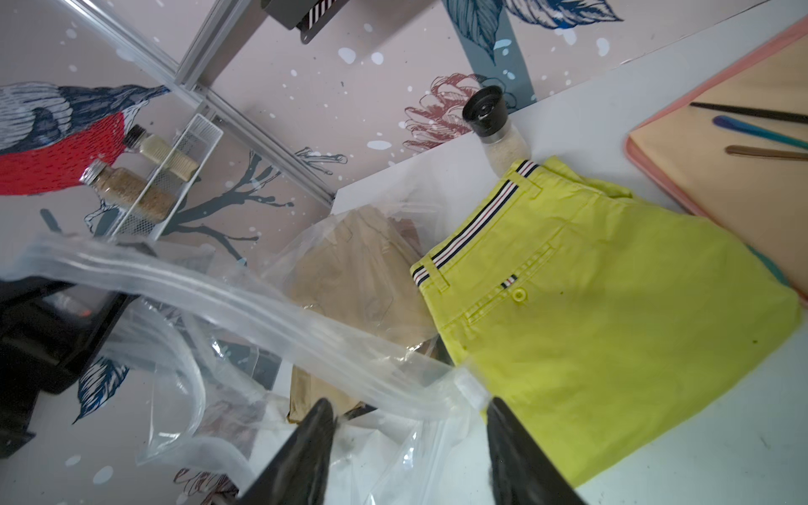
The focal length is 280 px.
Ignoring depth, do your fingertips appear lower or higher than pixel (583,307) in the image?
lower
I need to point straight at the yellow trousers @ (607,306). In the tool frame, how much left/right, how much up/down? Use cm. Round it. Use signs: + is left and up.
[-19, -7]
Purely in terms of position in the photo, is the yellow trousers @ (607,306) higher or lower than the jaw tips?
higher
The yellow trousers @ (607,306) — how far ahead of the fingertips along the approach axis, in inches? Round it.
6
